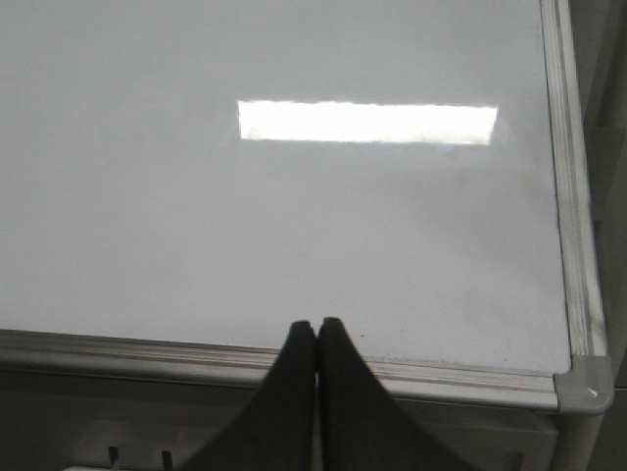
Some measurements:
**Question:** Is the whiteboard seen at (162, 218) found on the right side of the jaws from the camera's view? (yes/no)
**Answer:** No.

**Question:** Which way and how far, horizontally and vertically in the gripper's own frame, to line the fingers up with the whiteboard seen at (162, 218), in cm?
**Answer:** 9.5 centimeters to the left / 3.1 centimeters down.

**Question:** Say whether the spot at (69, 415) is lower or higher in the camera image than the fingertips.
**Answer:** Lower.

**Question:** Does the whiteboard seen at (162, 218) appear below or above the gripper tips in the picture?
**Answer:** Above.

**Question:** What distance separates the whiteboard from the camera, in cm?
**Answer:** About 30.2 centimeters.

